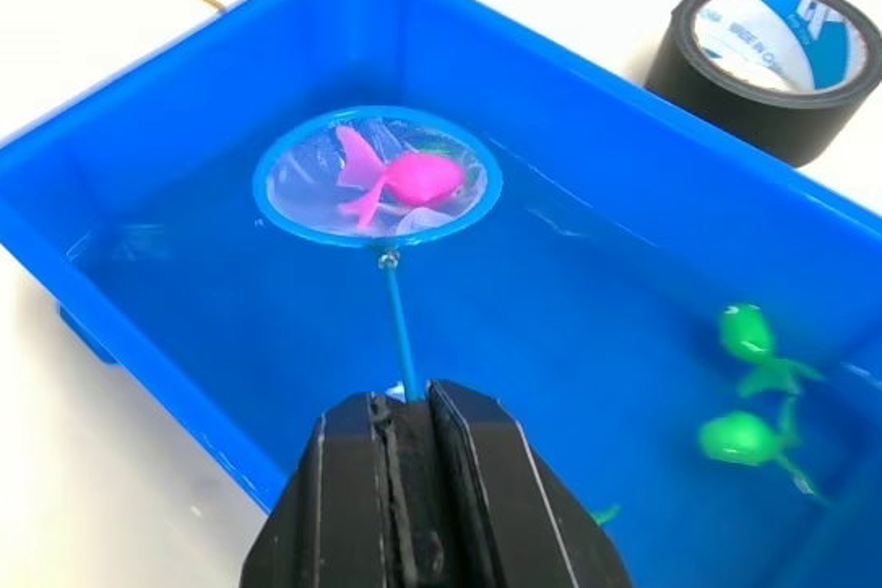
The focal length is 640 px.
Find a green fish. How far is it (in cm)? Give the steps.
Pixel: (749, 340)
Endpoints: (722, 322), (790, 394)
Apparent span = √((790 − 722)² + (394 − 322)²) = 99 px
True span ≈ 3.3 cm
Distance from the camera = focal length × true span ÷ apparent span = 640 × 3.3 ÷ 99 = 21.3 cm
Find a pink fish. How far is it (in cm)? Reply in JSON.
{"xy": [421, 179], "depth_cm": 19.7}
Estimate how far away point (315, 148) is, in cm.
21.2
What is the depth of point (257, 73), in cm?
26.0
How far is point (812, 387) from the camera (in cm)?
21.7
